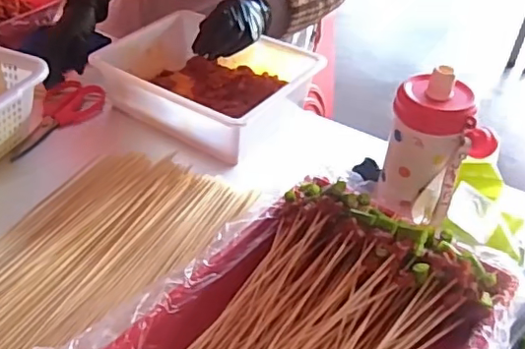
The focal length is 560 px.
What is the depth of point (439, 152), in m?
0.59
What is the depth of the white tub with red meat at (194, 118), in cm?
91.7
